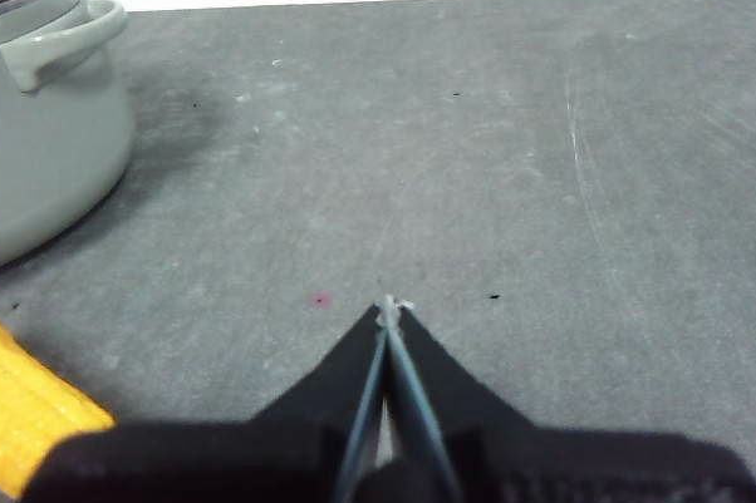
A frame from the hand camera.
> The pot at [58, 116] closer than 40 centimetres to the fingertips? Write 1 for yes and 0 for no.
1
> Need the left-right offset of the corn at [33, 409] wrt the fingertips. Measure in cm. No need to be exact.
13 to the left
> remaining TCP advance to the corn at [33, 409] (cm)? No need to be exact.
5
